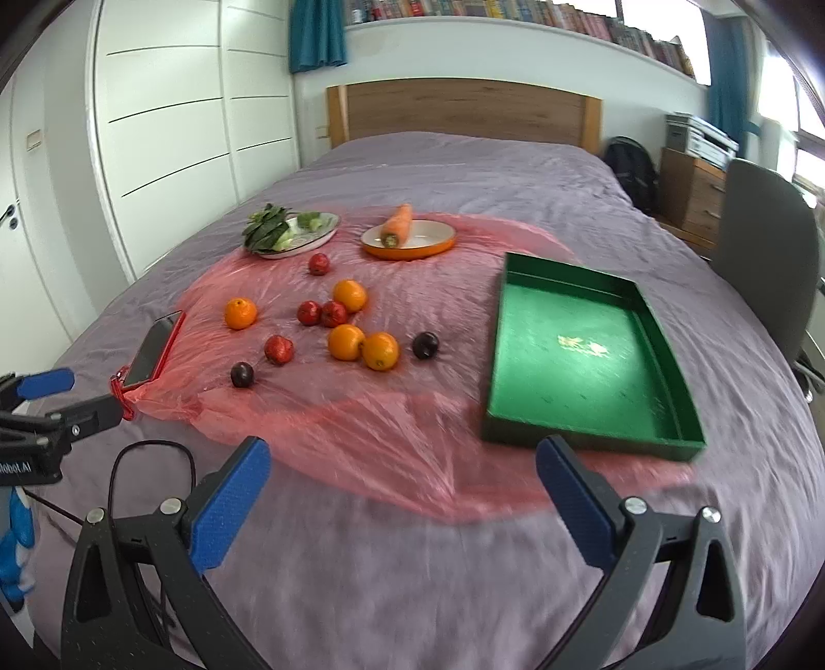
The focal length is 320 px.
If the two were slid sideways, each keeping its distance from the camera, until they overlapped in the picture, which of the carrot or the orange at <379, 350> would be partly hidden?
the carrot
Sliding the green tray at <586, 366> straight sideways out of the frame, which way is the longer trip, left or right?
left
If the camera rolled a full turn around its lens axis, which side of the image would the green tray at <586, 366> be on, left or right?
right
If an ultrasonic sensor beside the lens pinged both, which echo would return last: the carrot or the orange at <379, 350>?
the carrot
